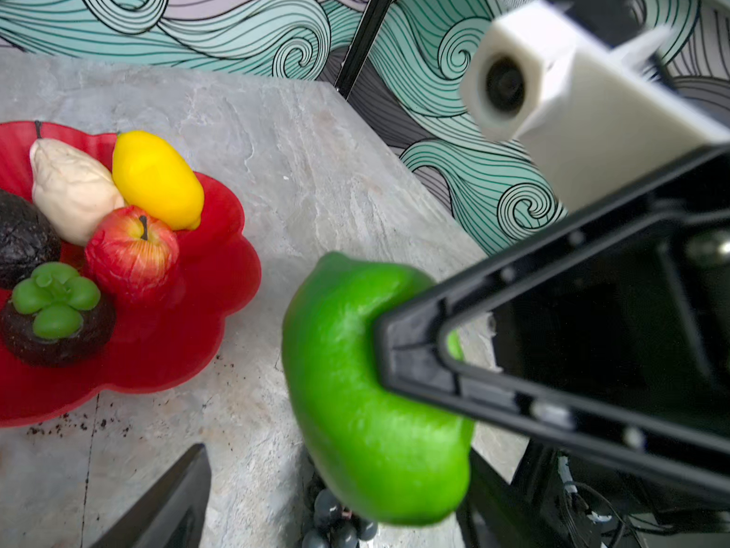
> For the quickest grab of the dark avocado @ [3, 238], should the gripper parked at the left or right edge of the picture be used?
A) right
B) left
B)
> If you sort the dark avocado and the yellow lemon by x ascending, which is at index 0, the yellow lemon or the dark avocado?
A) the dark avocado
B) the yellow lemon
A)
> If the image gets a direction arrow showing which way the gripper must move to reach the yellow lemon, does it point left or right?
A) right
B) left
B)
